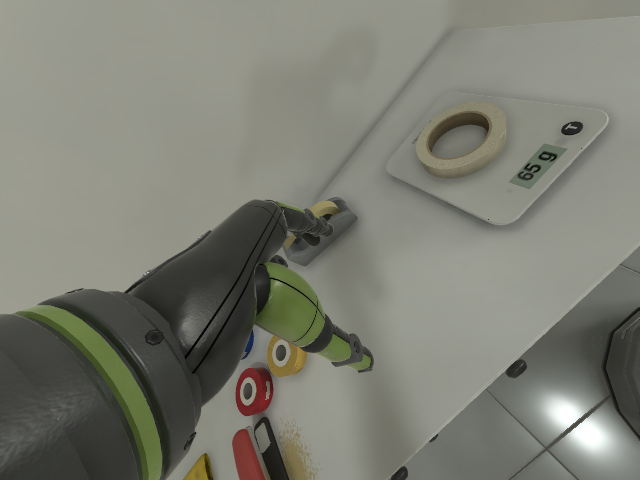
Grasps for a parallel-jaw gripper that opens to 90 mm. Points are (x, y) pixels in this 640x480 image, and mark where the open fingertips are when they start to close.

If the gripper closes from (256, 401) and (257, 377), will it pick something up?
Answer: No

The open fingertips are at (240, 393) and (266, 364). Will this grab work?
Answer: Yes

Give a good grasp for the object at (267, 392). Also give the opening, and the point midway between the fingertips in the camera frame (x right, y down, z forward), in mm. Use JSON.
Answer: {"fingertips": [[257, 362], [257, 419]], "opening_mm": 90, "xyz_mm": [-118, 281, 430]}

